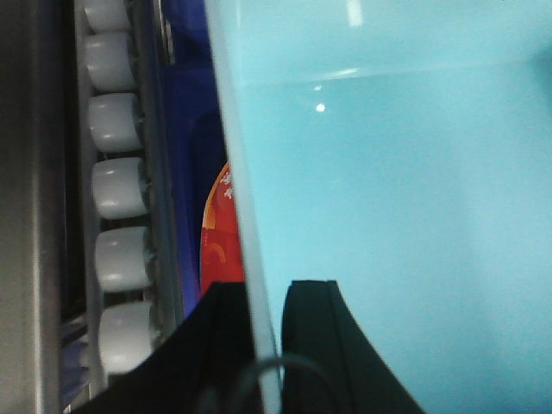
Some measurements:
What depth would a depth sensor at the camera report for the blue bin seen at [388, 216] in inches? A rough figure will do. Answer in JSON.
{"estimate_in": 8}
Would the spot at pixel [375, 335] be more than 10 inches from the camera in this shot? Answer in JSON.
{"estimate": false}
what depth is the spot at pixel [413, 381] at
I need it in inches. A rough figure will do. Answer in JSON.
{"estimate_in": 7}
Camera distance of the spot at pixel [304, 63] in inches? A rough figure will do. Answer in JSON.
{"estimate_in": 8}
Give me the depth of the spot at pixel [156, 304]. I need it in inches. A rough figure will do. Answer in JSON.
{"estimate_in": 9}
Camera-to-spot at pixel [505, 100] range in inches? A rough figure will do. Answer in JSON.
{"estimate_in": 9}
